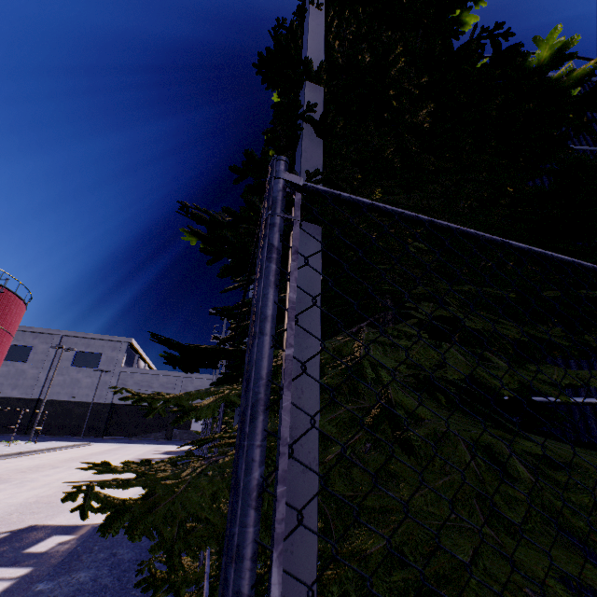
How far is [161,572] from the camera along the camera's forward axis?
3674mm

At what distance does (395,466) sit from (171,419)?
181 ft

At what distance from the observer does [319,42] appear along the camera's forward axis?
2.96m

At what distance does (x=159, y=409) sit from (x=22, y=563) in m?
5.78

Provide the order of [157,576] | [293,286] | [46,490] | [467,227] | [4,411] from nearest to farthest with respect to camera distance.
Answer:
[293,286] → [467,227] → [157,576] → [46,490] → [4,411]

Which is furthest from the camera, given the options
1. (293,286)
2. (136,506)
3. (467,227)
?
(467,227)

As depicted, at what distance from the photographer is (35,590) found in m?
4.40

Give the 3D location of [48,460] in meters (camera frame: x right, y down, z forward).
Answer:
(-16.09, 10.39, 19.17)

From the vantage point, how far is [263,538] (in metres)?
1.68

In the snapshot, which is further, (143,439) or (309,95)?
(143,439)

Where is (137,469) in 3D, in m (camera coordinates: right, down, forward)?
(-1.21, 1.28, 2.24)

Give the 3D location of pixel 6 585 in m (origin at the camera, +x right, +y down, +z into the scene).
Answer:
(-4.49, 4.42, 4.60)

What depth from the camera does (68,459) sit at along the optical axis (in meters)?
20.1

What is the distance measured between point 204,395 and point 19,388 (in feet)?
200

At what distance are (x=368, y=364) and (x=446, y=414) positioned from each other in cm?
104

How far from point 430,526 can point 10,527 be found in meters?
10.1

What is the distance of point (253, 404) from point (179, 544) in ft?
4.35

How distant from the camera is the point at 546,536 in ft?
6.52

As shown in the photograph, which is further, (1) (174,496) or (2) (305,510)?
(1) (174,496)

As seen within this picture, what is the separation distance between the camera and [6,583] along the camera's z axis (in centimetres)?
465

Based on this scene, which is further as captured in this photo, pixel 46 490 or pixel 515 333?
pixel 46 490

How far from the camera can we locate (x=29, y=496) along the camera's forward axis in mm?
9938

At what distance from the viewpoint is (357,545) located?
163 cm
